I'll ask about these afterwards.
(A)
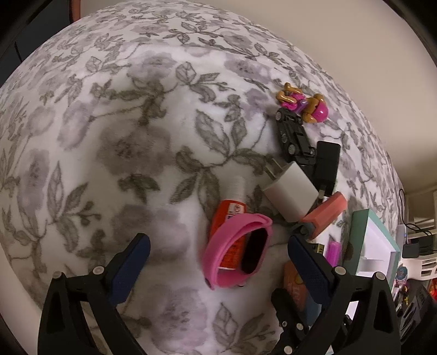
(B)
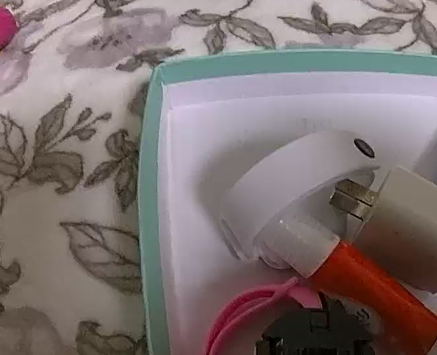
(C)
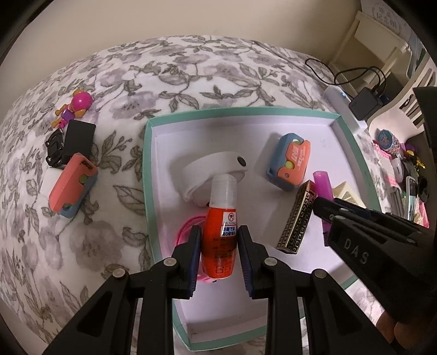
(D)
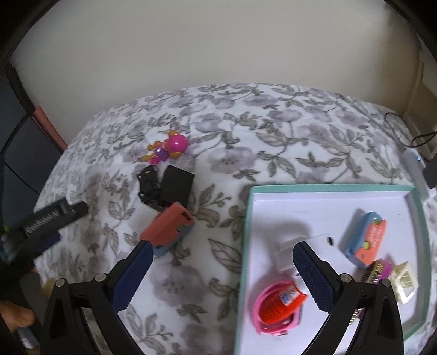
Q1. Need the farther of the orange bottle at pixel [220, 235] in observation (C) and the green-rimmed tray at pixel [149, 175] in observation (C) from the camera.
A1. the green-rimmed tray

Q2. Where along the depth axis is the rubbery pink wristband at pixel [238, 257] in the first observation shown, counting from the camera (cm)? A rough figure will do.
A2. around 12 cm

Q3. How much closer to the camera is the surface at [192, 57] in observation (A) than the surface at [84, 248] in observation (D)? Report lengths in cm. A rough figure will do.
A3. 5 cm

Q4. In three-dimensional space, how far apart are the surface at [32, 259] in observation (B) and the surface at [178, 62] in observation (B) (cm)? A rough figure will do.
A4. around 11 cm

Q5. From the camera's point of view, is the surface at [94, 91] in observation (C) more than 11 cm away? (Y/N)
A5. Y

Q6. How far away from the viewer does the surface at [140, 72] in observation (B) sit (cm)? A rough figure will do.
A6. around 23 cm

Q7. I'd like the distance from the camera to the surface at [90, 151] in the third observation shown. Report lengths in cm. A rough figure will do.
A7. around 16 cm

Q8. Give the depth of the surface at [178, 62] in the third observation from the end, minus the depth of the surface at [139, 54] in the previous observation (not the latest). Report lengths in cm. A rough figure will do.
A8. -7 cm

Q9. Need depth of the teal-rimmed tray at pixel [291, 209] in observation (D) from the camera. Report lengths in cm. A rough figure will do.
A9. around 20 cm

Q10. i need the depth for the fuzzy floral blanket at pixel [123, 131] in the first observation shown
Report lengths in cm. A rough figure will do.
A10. around 13 cm

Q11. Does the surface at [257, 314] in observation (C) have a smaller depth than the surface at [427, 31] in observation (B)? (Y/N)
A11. Y

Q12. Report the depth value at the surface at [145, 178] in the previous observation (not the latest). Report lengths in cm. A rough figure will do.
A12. around 14 cm

